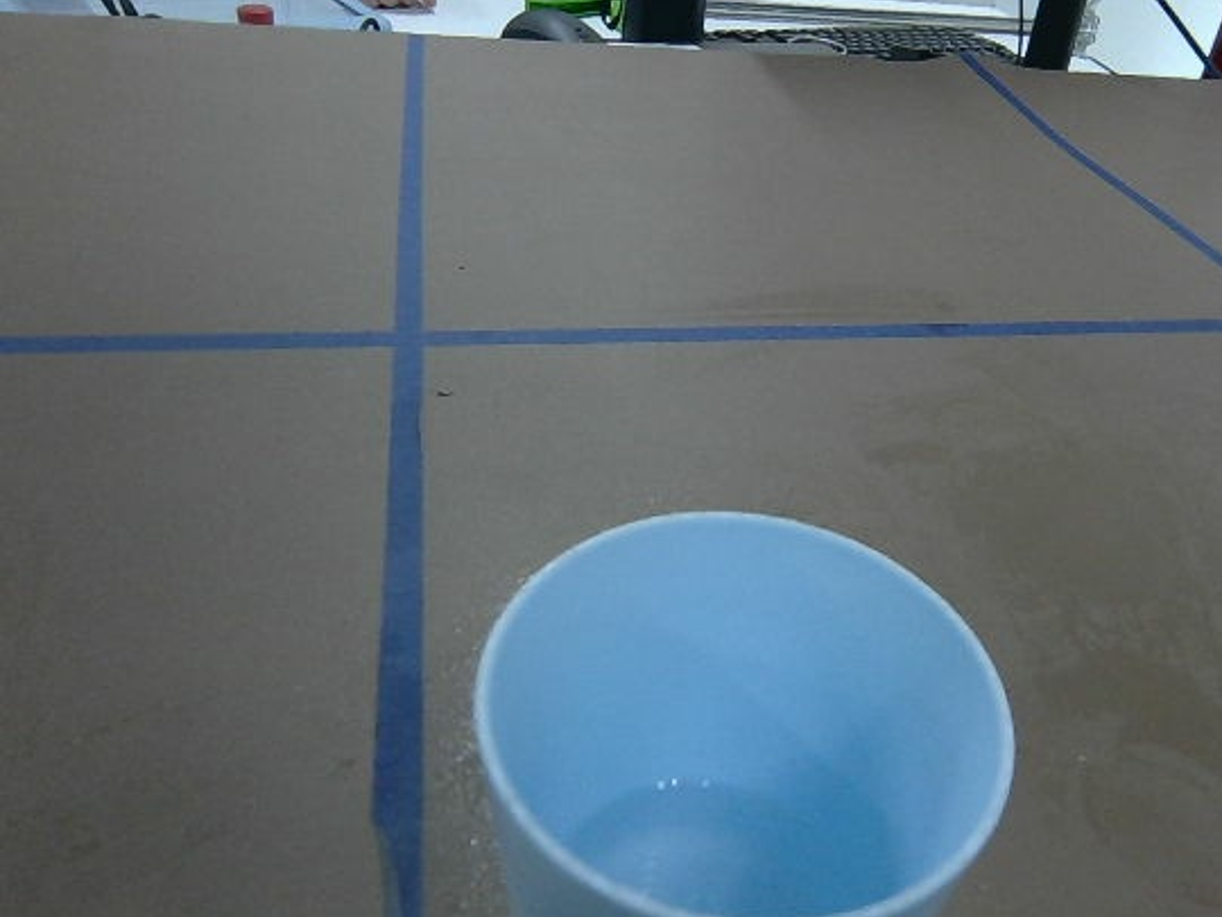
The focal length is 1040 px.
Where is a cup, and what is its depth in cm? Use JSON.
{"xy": [747, 655], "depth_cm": 19.8}
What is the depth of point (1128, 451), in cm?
37.7
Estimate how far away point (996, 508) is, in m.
0.339
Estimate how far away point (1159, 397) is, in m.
0.412
